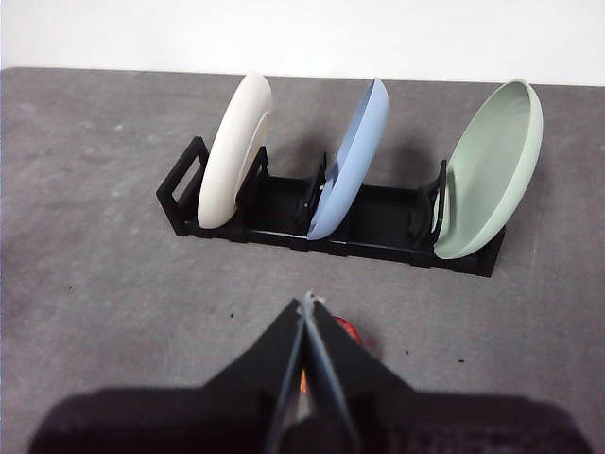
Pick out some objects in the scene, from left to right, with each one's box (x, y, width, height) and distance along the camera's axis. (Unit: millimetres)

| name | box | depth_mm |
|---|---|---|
| black dish rack | [156, 137, 349, 140] | 549 |
| white plate | [198, 73, 73, 156] | 436 |
| blue plate | [307, 79, 82, 161] | 402 |
| green plate | [434, 81, 109, 178] | 477 |

